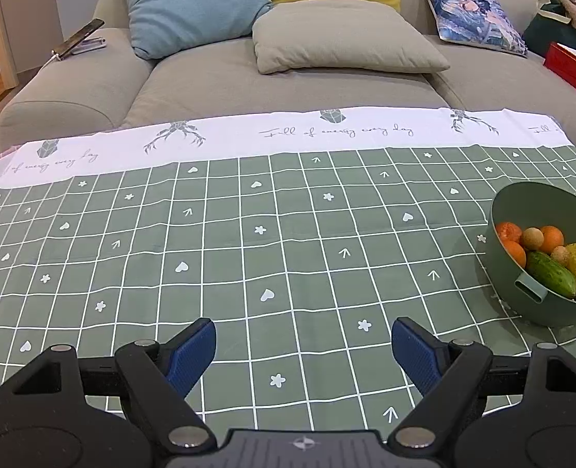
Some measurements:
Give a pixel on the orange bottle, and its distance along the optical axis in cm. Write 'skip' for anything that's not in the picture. skip
tablecloth visible? Yes.
